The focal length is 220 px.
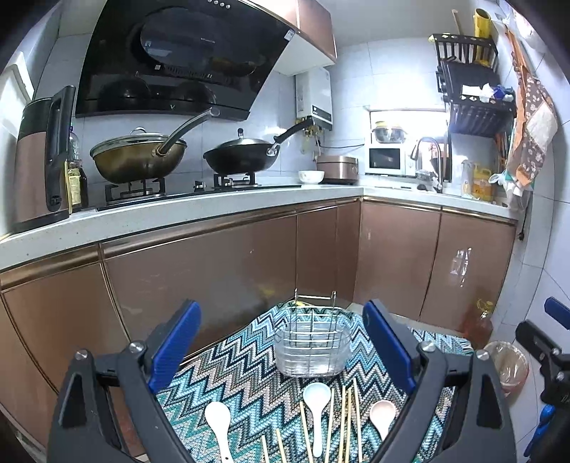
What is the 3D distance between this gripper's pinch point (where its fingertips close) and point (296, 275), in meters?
0.65

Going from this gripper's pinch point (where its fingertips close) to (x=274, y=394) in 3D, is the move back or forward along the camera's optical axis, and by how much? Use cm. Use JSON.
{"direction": "forward", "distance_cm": 20.7}

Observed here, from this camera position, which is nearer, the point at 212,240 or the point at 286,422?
the point at 286,422

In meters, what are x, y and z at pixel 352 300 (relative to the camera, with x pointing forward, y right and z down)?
(1.313, 0.450, 0.391)

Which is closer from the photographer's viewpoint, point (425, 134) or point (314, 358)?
point (314, 358)

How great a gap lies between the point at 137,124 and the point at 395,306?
163.4 centimetres

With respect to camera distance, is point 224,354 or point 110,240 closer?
point 110,240

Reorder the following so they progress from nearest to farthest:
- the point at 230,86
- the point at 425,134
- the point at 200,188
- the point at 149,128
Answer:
the point at 200,188 → the point at 149,128 → the point at 230,86 → the point at 425,134

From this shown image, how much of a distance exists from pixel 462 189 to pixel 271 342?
152.4 centimetres

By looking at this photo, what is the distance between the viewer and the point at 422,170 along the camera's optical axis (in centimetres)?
125.8

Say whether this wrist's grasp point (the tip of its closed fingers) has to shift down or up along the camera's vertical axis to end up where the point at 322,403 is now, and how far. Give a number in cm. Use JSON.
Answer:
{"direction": "down", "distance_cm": 25.5}

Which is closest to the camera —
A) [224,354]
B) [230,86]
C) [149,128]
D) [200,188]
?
[224,354]

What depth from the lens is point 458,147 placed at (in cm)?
106.7

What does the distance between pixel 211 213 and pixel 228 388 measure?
36.6cm

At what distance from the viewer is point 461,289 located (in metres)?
0.84

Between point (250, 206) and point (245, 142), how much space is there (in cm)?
34.9

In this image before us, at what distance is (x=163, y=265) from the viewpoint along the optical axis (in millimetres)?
392

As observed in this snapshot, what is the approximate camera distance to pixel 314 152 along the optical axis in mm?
1690

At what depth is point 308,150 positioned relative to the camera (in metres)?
1.63

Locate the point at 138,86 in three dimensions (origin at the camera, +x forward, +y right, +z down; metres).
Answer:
(0.565, -0.569, -0.608)

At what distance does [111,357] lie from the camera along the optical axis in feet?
0.20

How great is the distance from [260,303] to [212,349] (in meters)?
0.23

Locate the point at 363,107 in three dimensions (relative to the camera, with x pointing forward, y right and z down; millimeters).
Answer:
(1472, 673, -1094)

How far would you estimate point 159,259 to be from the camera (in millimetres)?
384

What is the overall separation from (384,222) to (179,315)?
116.3cm

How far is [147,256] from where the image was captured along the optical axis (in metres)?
0.36

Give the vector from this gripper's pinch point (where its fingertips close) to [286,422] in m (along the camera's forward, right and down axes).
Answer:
(0.142, 0.008, 0.273)
